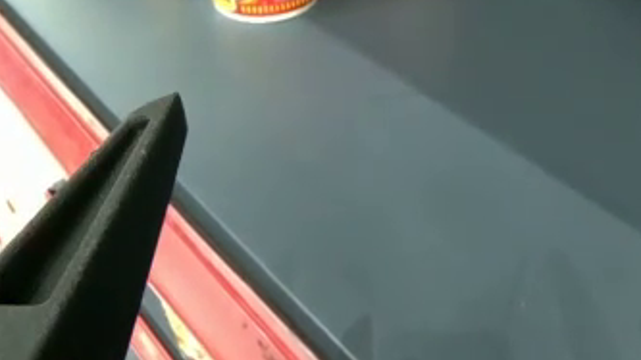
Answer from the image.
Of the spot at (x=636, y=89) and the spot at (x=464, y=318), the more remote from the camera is the spot at (x=636, y=89).
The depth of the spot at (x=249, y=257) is 9.7 inches.
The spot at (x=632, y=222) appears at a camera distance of 9.5 inches.
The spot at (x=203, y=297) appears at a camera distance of 9.9 inches.
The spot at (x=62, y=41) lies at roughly 13.8 inches from the camera.
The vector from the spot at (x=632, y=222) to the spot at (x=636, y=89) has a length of 3.2 inches.
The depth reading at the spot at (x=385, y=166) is 10.7 inches.
